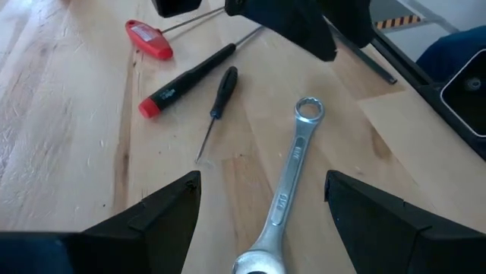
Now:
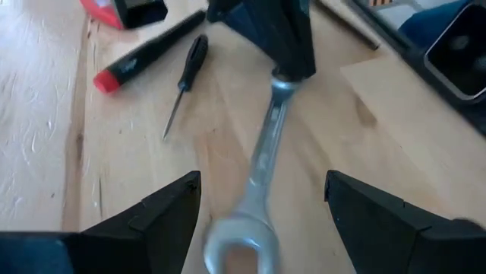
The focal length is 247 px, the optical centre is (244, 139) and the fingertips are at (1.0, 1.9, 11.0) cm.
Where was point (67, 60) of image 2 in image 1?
[116, 87]
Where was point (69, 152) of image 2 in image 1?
[117, 169]
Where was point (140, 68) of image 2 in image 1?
[177, 96]
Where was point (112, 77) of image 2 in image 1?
[153, 104]
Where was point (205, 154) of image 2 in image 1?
[232, 178]
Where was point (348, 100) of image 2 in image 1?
[365, 132]
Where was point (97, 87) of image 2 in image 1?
[141, 112]
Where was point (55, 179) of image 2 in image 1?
[106, 191]
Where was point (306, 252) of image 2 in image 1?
out of view
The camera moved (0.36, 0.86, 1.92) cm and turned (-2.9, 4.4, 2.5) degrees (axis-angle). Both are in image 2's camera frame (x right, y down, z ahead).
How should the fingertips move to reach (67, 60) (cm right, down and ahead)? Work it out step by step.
Same point in image 1: (116, 87)
Lens distortion: small, but there's too little parallax to triangulate reliably
Depth ≈ 18.8 cm
Right of the camera = (x - centre x) * depth / focal length = (67 - 244) * 18.8 / 247 = -13.5 cm
Down from the camera = (y - centre y) * depth / focal length = (60 - 139) * 18.8 / 247 = -6.0 cm
From the fingertips = (right, down, depth) - fingertips = (-13.5, -6.0, 18.8) - (1.0, 1.9, 11.0) = (-14.5, -7.9, 7.8) cm
If I closed now, would that point be between the fingertips? no
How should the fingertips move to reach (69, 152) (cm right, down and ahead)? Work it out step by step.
Same point in image 1: (117, 169)
Lens distortion: small
With the camera's turn undone = (117, 169) rotated by (2.9, -4.4, -2.5) degrees = (94, 164)
Parallax in x = 94 - 69 = 25 px
Pixels from centre = 94 - 244 = -150 px
Depth = (focal length * move right - pixels from centre * move ahead) / parallax = (247 * 0.36 - (-150) * 1.92) / 25 = (88.92 - (-288)) / 25 = 376.92 / 25 = 15.1 cm
Right of the camera = (x - centre x) * depth / focal length = (69 - 244) * 15.1 / 247 = -10.7 cm
Down from the camera = (y - centre y) * depth / focal length = (152 - 139) * 15.1 / 247 = 0.8 cm
From the fingertips = (right, down, depth) - fingertips = (-10.7, 0.8, 15.1) - (1.0, 1.9, 11.0) = (-11.7, -1.1, 4.1) cm
If I closed now, would that point be between the fingertips? no
